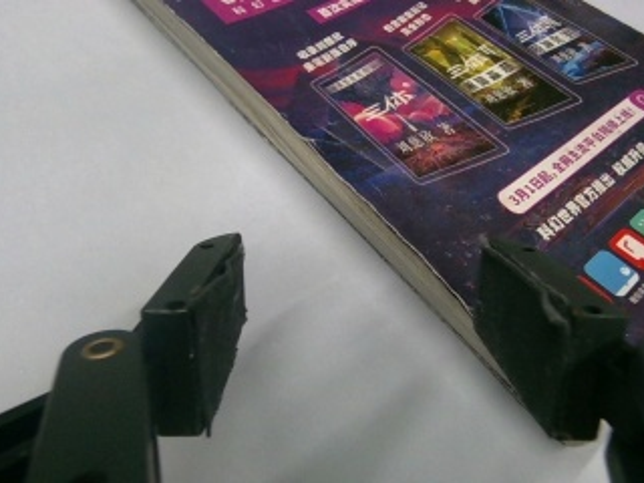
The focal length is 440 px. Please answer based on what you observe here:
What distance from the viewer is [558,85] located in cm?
17.7

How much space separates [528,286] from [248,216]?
8.4 centimetres

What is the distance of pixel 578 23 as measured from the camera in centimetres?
20.5

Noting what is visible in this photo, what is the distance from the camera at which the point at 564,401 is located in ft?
0.234

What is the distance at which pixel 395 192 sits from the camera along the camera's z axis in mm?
136

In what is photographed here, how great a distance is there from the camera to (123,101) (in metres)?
0.157

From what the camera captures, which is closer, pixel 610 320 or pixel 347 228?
pixel 610 320

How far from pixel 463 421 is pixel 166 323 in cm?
8.1

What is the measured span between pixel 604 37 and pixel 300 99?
152mm

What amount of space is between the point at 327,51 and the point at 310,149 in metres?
0.057

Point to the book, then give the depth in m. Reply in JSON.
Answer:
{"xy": [514, 129], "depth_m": 0.160}

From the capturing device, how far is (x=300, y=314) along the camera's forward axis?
12.1cm

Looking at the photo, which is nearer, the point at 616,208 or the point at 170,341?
the point at 170,341

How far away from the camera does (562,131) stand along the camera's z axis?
0.162 metres

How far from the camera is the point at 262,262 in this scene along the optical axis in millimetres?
128

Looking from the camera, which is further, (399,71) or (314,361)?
(399,71)

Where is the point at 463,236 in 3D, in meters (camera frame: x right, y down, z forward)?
(0.042, -0.001, 0.130)

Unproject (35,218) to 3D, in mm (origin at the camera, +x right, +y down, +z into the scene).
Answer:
(-85, -7, 128)
